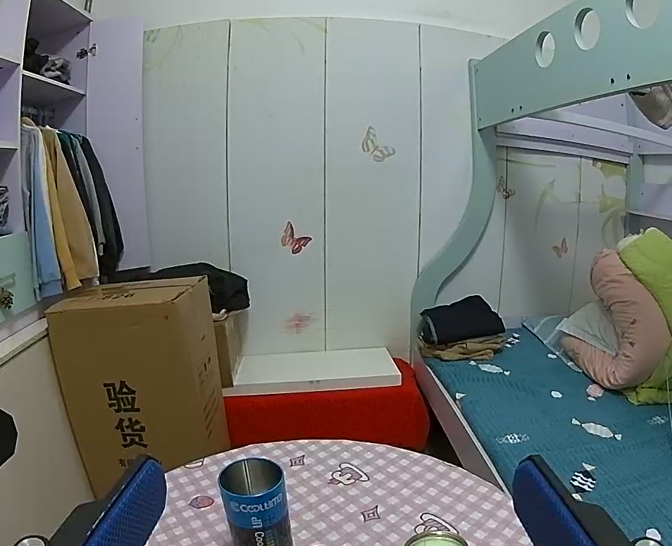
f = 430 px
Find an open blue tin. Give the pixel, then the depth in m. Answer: (257,514), 0.358 meters
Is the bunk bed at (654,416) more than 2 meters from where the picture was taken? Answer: no
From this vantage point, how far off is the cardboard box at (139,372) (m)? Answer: about 1.094 meters
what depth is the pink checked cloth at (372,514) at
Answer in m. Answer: about 0.466 meters
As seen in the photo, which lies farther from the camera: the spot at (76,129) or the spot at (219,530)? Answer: the spot at (76,129)
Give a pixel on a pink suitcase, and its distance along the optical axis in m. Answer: I'd need a view that shows the pink suitcase, and this one doesn't.
